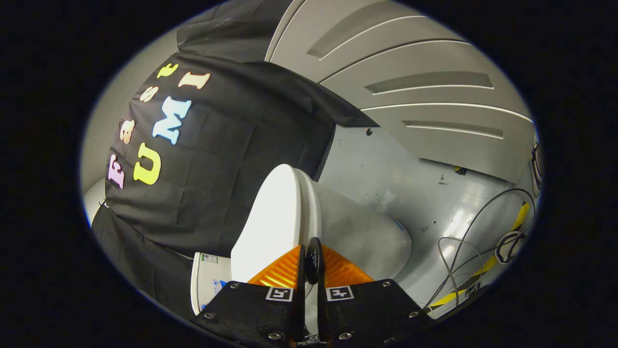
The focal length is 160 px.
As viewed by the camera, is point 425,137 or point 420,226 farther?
point 420,226

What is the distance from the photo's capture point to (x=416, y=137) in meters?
0.28

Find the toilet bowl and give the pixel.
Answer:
[362,232]

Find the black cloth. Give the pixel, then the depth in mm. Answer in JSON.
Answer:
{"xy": [217, 159], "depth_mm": 930}

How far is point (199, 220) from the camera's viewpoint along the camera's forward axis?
0.91 meters

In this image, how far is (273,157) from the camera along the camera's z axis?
43.18 inches

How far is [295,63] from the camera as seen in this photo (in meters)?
0.19

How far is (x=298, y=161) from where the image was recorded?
1184mm

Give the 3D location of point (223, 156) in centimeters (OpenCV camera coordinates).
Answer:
(-62.0, -18.5, 94.6)

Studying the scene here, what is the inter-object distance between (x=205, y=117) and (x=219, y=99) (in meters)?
0.17

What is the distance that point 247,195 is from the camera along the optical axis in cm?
107.3

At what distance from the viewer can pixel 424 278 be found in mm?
316

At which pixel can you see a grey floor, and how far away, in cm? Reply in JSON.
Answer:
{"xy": [425, 193], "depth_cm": 44.8}

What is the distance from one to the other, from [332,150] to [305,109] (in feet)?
1.41

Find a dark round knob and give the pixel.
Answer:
(314, 260)

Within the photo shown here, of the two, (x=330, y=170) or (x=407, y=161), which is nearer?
(x=407, y=161)

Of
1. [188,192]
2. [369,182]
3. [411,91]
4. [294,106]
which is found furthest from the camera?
[294,106]

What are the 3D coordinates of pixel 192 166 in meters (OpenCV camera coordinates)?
(-0.842, -0.107, 0.853)

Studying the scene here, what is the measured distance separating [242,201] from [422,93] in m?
1.18

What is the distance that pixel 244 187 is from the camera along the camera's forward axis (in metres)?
1.05

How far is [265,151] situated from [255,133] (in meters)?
0.17

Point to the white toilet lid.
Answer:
[270, 217]
